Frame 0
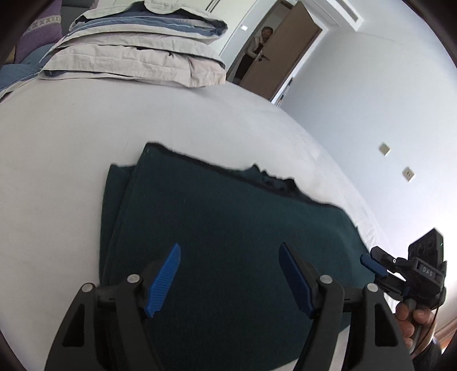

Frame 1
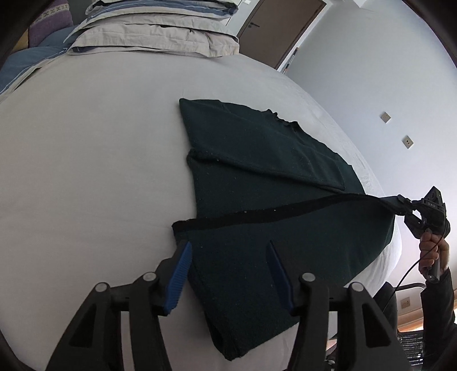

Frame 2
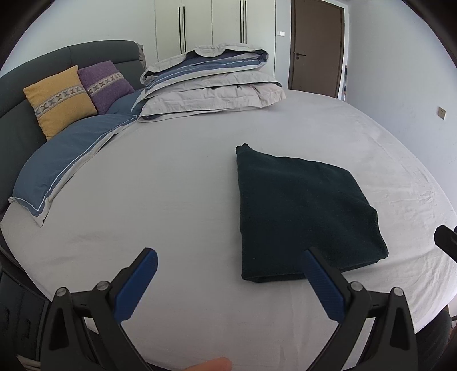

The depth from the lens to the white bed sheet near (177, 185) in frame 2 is 13.5 inches.
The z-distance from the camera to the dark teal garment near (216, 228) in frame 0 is 6.5 inches.
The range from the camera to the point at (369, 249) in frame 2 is 7.2 inches.
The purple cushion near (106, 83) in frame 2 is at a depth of 27.6 inches.
